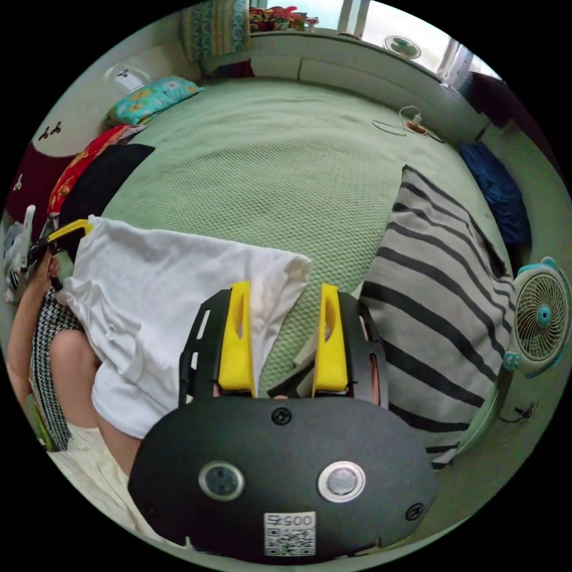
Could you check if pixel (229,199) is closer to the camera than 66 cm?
yes
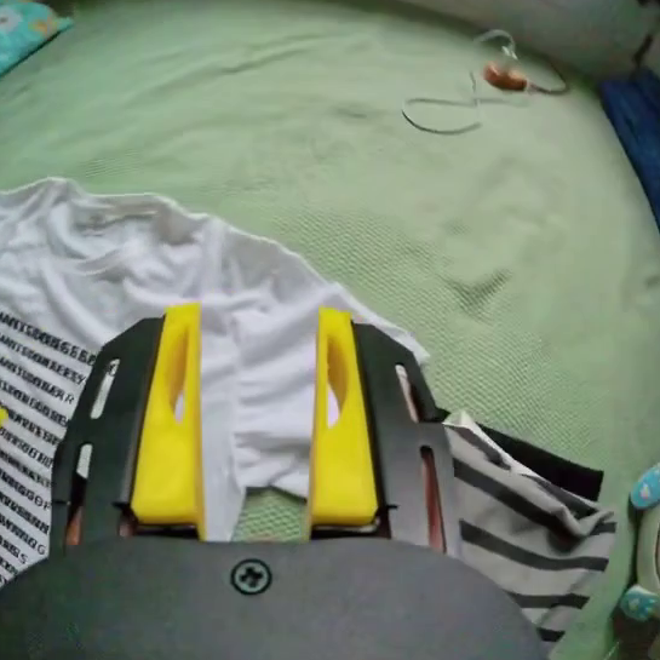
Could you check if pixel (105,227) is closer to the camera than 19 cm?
no
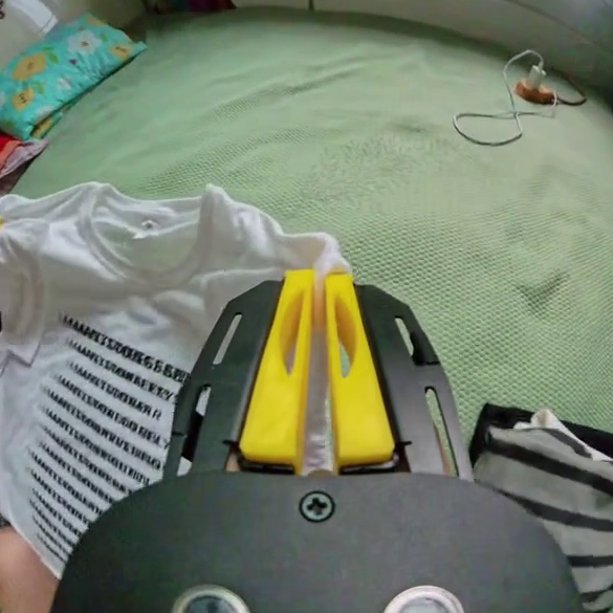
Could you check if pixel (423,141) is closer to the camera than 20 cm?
no
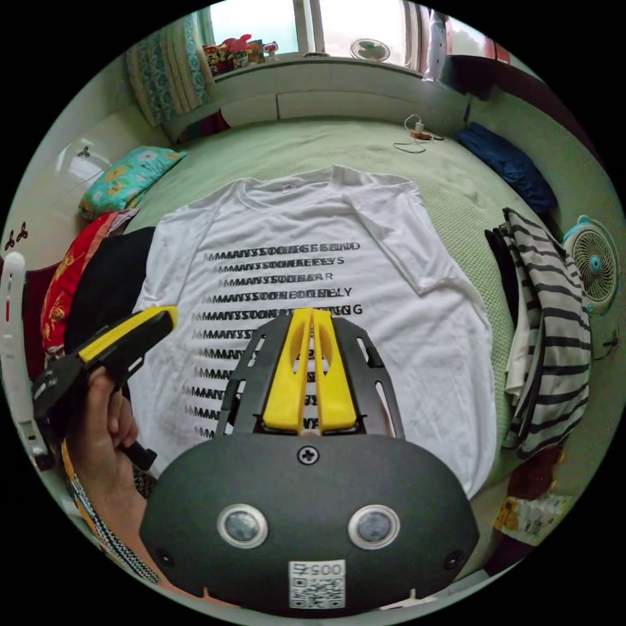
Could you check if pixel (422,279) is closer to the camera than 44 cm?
yes
